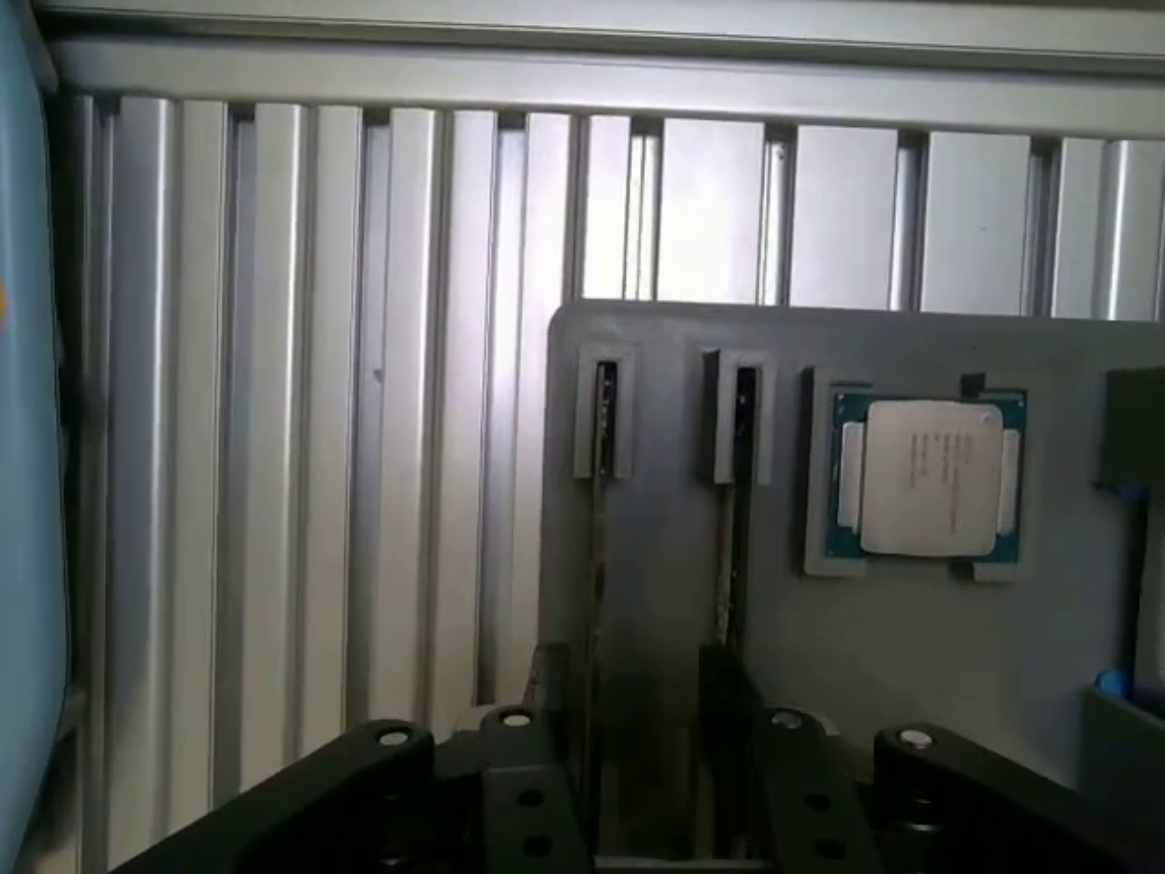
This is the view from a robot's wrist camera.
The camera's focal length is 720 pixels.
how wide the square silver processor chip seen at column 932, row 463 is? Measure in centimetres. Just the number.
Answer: 3.8
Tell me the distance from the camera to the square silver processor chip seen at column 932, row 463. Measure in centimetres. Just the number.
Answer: 19.3
